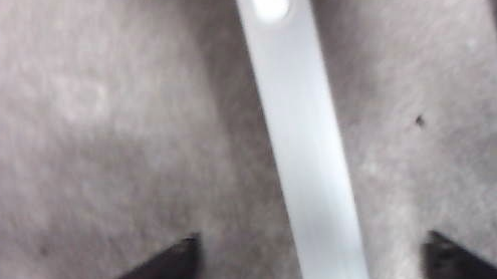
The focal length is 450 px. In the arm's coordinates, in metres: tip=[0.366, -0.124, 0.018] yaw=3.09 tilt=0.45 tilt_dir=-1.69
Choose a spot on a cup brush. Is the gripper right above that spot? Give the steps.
Cup brush: pixel (296, 147)
Where the gripper would land: (312, 248)
Offset right in the image: about -0.004 m
Offset up in the image: about 0.029 m
Image right, in the arm's axes = (cos(yaw), sin(yaw)) = (cos(3.09), sin(3.09)) = (-0.999, 0.052)
Image up, in the arm's axes = (-sin(yaw), cos(yaw)) = (-0.052, -0.999)
Move = offset right * image right + offset up * image up = -0.004 * (-0.999, 0.052) + 0.029 * (-0.052, -0.999) = (0.002, -0.029) m
Target = tip + move = (0.366, -0.124) + (0.002, -0.029) = (0.368, -0.153) m
Distance to move = sqrt(0.002^2 + (-0.029)^2) = 0.029 m
Lined up (within 0.02 m)? 0.029 >= 0.02, so no
